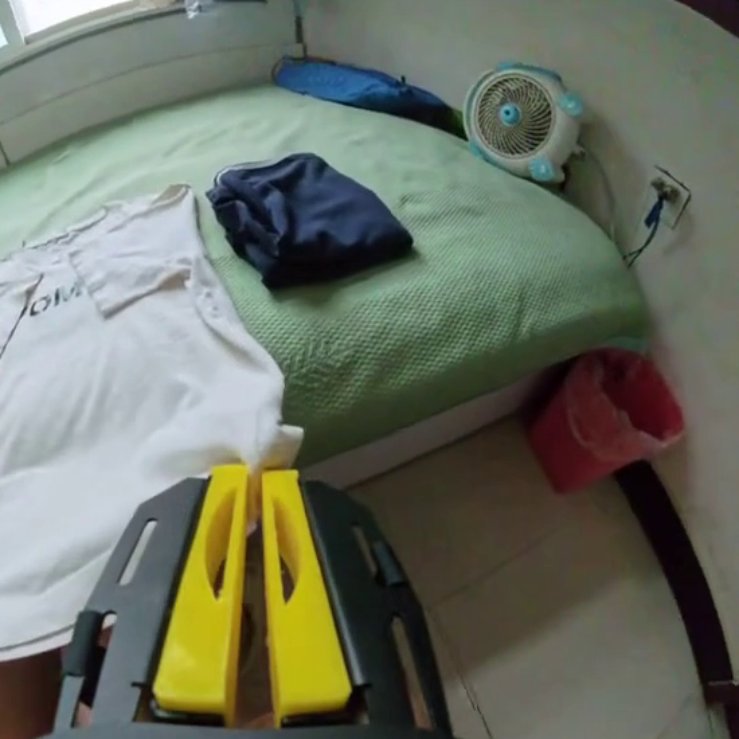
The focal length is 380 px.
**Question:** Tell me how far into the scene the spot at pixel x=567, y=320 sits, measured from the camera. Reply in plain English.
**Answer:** Close to 556 mm.

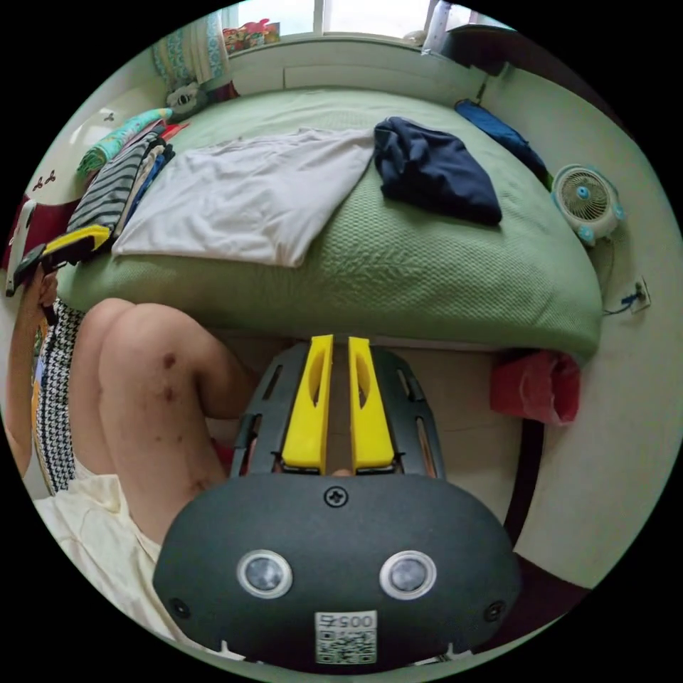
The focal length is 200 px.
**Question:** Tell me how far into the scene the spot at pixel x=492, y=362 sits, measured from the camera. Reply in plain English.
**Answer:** Close to 718 mm.

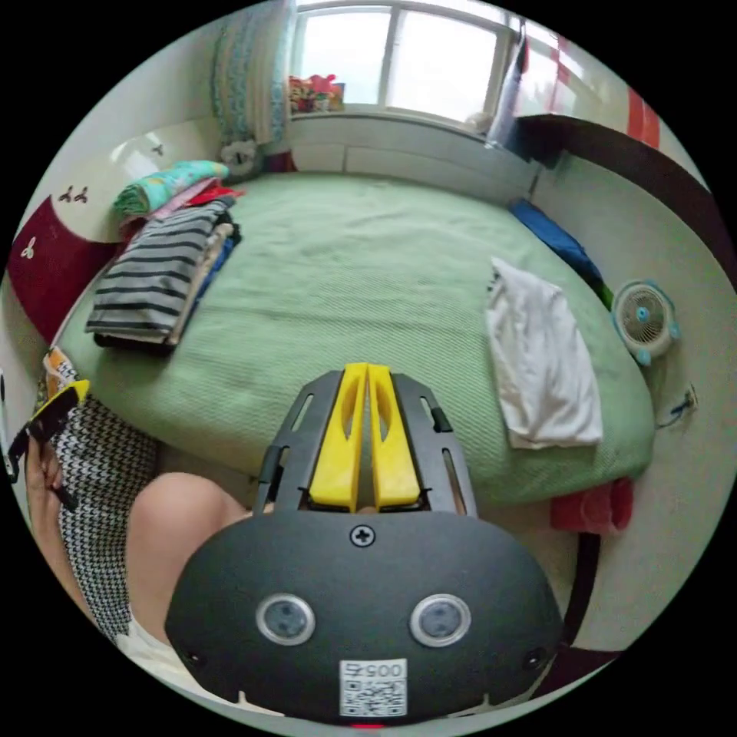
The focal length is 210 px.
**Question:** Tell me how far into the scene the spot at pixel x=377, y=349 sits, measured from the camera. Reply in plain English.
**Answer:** Close to 319 mm.

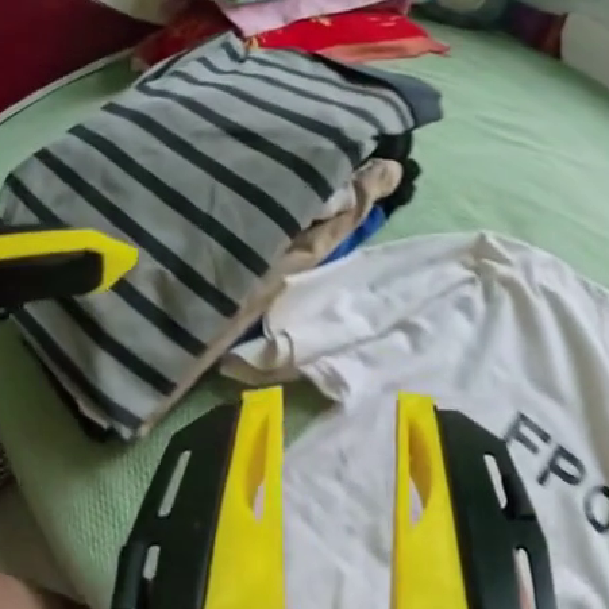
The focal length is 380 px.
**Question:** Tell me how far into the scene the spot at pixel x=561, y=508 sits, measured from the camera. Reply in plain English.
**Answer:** Close to 225 mm.

